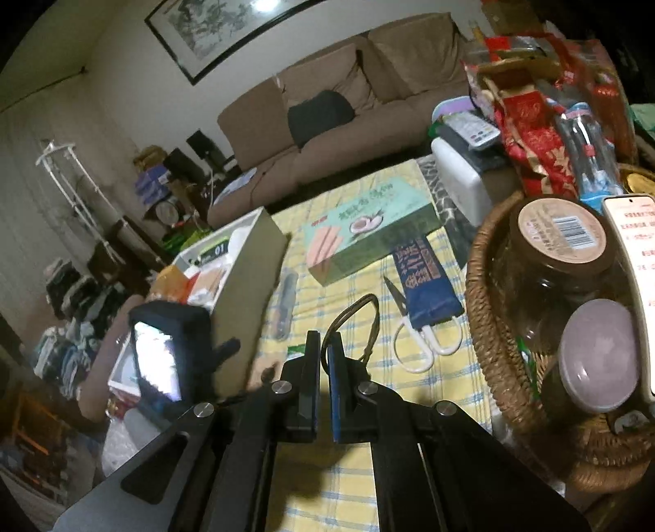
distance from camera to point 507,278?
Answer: As far as I can tell, point 507,278 is 201 mm from the camera.
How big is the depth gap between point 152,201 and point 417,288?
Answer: Point 152,201 is farther from the camera than point 417,288 by 1466 mm.
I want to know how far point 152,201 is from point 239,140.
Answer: Taking depth into account, point 152,201 and point 239,140 are 946 mm apart.
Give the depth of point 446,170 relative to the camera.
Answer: The estimated depth of point 446,170 from the camera is 305 mm.
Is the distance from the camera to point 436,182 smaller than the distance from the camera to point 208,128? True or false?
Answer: true
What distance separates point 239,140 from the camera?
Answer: The range from the camera to point 239,140 is 1535 mm.
